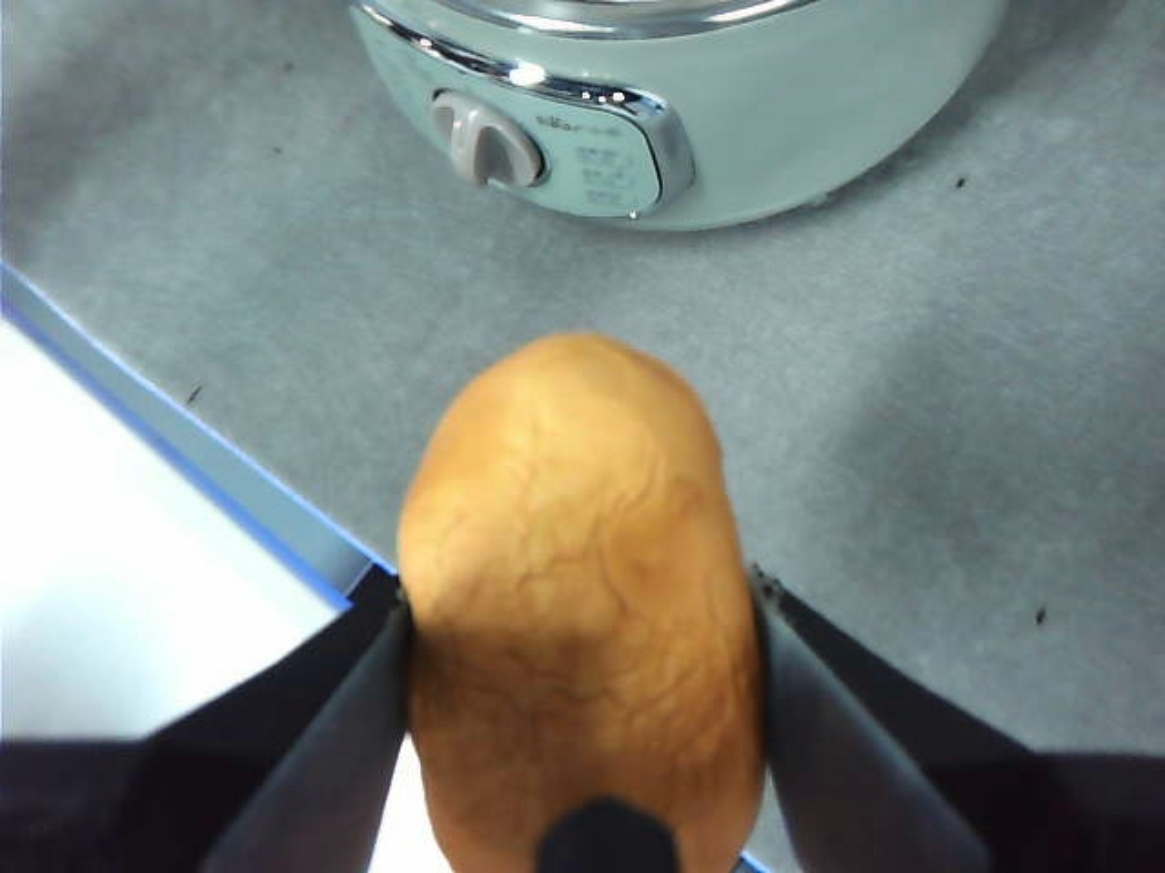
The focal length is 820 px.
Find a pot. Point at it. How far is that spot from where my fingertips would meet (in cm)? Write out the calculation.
Where the fingertips would meet: at (596, 592), depth ~ 13.4 cm
Pot: at (729, 110), depth ~ 24.3 cm
Forward = object depth - fingertip depth = 24.3 - 13.4 = 10.9 cm
Right of the fingertips ~ 3.9 cm
Down from the fingertips ~ -12.2 cm
Distance = sqrt(forward**2 + right**2 + down**2) = sqrt(10.9**2 + 3.9**2 + (-12.2)**2) = 16.8 cm
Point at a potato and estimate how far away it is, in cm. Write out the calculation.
Location: (579, 621)
Edges: (413, 620), (751, 595)
Size in the image = sqrt((751 - 413)**2 + (620 - 595)**2) = 339 px
Real size ~ 4.7 cm
Depth = focal length * real size / size in the image = 820 * 4.7 / 339 = 11.4 cm
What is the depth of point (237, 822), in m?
0.071
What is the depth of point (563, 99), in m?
0.238
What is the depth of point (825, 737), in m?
0.099
